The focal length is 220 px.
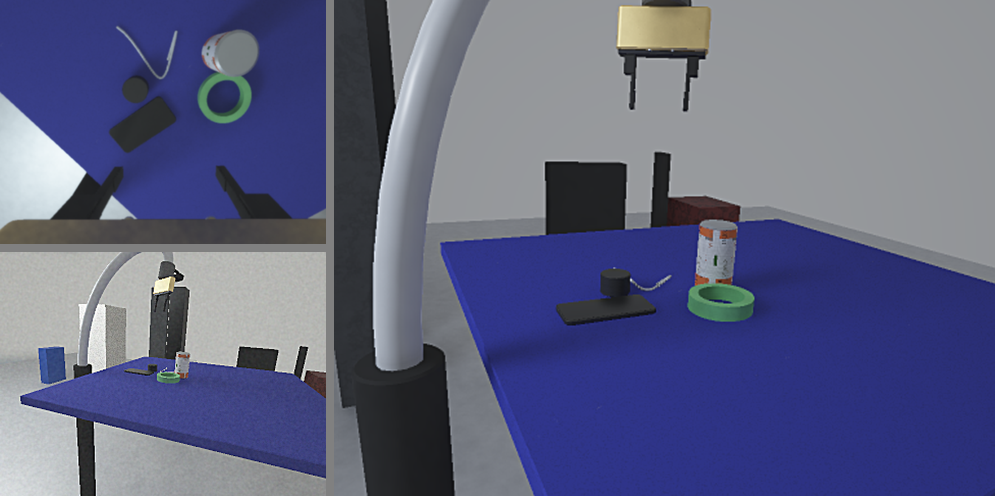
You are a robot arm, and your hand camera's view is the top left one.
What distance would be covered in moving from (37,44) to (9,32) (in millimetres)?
54

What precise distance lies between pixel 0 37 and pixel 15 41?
29 millimetres

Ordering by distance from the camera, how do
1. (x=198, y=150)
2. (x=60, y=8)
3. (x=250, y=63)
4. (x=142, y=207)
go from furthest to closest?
(x=142, y=207) > (x=198, y=150) > (x=60, y=8) > (x=250, y=63)

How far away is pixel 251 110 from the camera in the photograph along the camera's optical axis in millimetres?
471

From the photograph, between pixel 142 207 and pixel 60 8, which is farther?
pixel 142 207

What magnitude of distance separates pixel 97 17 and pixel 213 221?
1.415 feet

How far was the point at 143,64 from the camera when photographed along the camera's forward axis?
0.441 m

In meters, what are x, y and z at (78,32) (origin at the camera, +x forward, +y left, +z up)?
(0.423, 0.162, 0.172)

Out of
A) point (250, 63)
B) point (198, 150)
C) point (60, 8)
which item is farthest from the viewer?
point (198, 150)

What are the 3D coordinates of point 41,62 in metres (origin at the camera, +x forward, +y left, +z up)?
(0.441, 0.244, 0.120)

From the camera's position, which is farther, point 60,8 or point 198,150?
point 198,150

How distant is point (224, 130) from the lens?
486mm

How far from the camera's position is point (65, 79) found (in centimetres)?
45.2

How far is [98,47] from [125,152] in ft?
0.775

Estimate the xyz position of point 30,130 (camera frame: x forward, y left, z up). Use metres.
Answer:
(1.405, 0.858, -0.054)

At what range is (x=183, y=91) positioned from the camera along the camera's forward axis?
45.8cm

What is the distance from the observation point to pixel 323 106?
18.40 inches

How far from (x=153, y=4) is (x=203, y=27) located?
103 mm

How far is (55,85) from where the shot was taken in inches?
17.94

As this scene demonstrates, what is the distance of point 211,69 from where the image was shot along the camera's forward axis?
44.4 cm

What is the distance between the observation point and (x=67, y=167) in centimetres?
149.5

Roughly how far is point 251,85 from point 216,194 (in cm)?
28.2
